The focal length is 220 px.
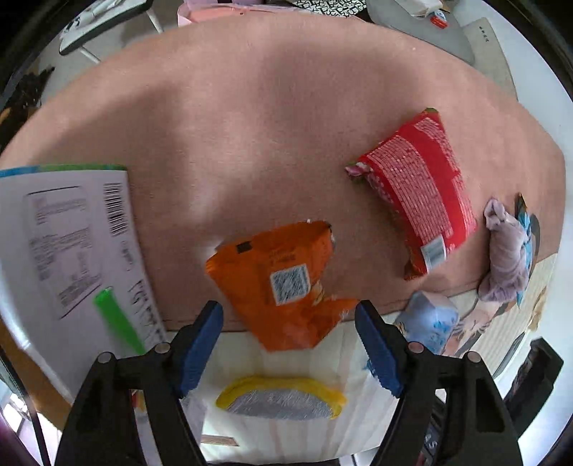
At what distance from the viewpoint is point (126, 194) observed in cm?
10.6

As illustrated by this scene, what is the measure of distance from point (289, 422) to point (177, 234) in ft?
0.82

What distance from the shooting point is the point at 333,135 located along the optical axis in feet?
0.38

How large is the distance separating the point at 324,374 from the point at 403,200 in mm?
164

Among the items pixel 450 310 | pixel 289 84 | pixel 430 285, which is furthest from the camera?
pixel 430 285

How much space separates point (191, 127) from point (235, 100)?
0.03 meters

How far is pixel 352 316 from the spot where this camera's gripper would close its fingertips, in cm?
5.9

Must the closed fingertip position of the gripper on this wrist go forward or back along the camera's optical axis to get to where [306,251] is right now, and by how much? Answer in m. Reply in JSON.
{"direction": "back", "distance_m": 0.023}

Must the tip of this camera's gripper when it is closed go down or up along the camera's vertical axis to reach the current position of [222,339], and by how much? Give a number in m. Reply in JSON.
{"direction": "down", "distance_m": 0.039}

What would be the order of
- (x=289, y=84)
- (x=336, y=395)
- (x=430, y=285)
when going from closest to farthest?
(x=289, y=84) → (x=430, y=285) → (x=336, y=395)

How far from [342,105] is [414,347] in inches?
5.10

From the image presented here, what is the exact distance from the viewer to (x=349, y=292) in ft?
0.49

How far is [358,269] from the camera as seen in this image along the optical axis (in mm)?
144

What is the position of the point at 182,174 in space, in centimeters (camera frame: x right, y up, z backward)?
(-6.2, 4.1, -11.5)

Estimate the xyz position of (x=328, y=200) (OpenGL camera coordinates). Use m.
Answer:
(0.024, 0.026, -0.128)

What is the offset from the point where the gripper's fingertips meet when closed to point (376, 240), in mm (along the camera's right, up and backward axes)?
(59, 37, -8)

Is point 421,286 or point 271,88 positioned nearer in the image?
point 271,88

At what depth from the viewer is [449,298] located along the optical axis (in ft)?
0.54

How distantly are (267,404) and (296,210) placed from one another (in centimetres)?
17.1

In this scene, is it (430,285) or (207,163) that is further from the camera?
(430,285)

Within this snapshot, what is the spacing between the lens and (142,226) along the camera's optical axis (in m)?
0.12

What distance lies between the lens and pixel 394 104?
0.11m

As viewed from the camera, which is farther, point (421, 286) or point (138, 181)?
point (421, 286)

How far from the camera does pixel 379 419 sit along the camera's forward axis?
23.0cm

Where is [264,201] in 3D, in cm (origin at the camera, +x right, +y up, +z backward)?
(-1.4, 2.4, -12.5)

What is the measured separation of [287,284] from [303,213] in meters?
0.04

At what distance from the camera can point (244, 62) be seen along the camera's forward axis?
0.10 m
